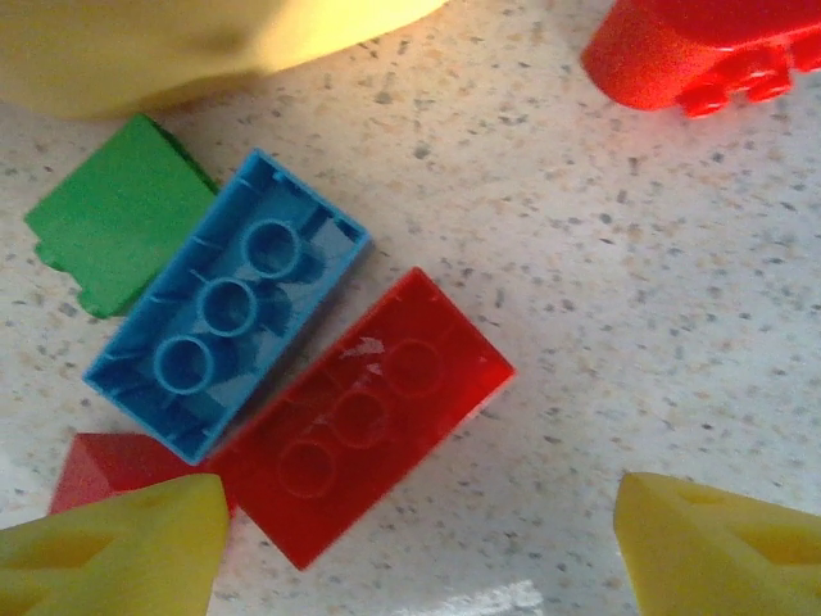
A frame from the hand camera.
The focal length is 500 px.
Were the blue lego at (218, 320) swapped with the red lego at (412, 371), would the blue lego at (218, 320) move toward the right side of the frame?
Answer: yes
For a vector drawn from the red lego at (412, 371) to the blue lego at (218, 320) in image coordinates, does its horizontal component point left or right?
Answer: left
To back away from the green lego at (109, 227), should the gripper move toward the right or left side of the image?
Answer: right
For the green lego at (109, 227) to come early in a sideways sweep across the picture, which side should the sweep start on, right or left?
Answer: left
